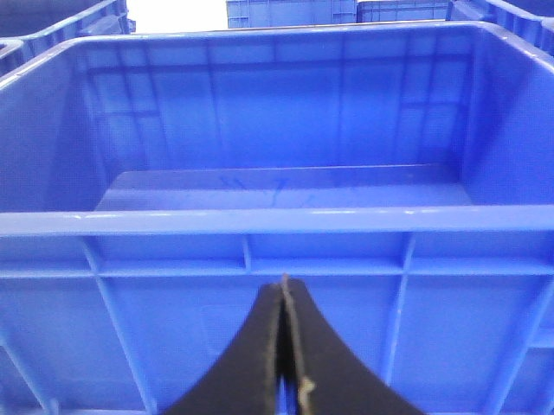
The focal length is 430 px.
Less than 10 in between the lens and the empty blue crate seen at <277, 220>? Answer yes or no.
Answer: yes
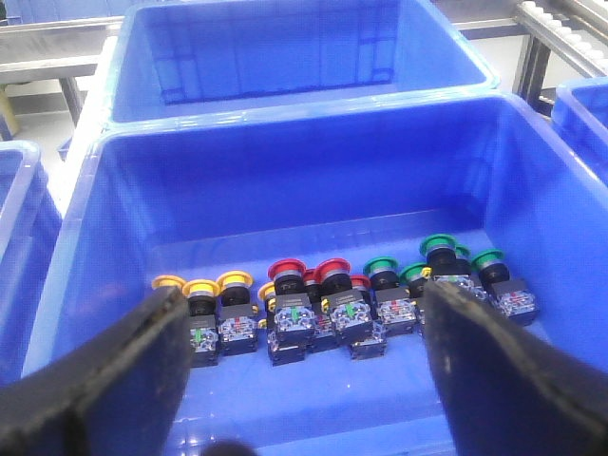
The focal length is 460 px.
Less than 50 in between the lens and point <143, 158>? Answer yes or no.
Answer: yes
